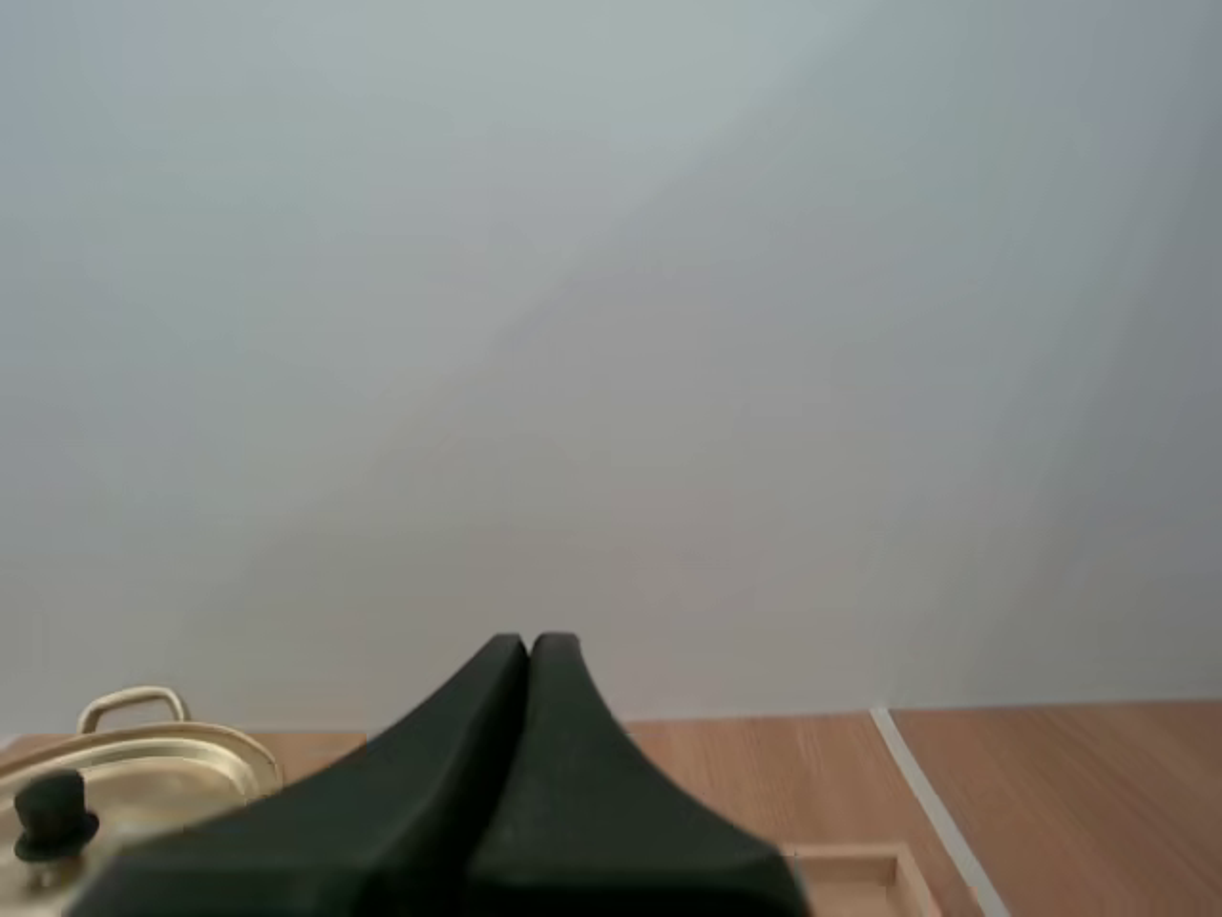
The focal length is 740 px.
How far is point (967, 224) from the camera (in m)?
0.427
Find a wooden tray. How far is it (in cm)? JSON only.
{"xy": [867, 879], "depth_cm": 34.5}
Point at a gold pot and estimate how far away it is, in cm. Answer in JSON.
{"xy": [159, 778], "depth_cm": 35.2}
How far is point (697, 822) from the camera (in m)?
0.061
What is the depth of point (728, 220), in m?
0.429
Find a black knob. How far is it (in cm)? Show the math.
Location: (52, 812)
Opposite edges: (43, 773), (60, 858)
Apparent span = √((60 − 43)² + (858 − 773)²) = 87 px
Actual span ≈ 3.4 cm
Distance = focal length × actual span / apparent span = 740 × 3.4 / 87 = 28.9 cm
